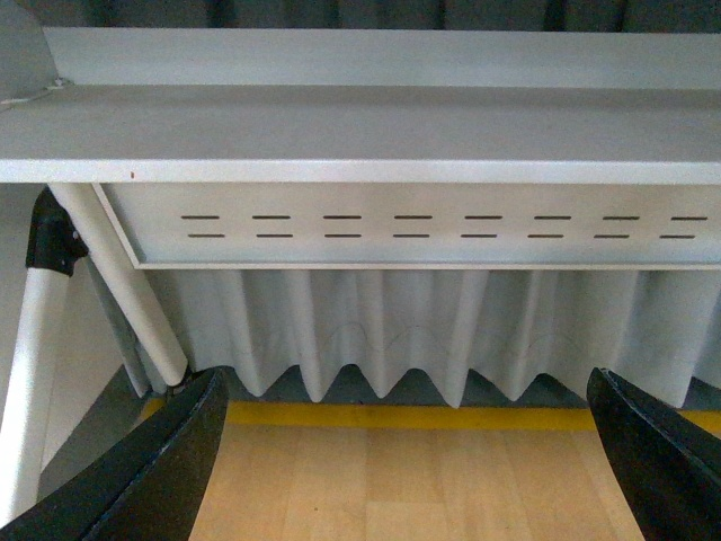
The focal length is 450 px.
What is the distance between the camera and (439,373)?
75.9cm

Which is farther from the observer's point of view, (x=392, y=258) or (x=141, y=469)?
(x=392, y=258)

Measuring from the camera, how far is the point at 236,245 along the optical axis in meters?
0.57

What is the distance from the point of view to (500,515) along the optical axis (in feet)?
2.15

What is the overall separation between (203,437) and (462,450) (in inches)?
29.27

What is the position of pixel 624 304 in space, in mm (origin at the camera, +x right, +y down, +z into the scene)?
(396, 42, 668)

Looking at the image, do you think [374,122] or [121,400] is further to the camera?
[121,400]

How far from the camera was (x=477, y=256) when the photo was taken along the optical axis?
0.58m

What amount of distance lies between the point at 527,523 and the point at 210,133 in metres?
0.66

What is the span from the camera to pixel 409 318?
2.365 ft

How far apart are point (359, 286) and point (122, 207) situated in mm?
342

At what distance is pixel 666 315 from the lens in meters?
0.69

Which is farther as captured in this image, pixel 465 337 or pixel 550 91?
pixel 465 337

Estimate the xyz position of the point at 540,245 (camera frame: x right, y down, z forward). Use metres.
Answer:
(0.231, -0.041, 0.575)

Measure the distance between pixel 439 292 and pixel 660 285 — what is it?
0.33 m

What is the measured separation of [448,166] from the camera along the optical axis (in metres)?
0.36

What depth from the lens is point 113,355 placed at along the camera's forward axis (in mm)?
725
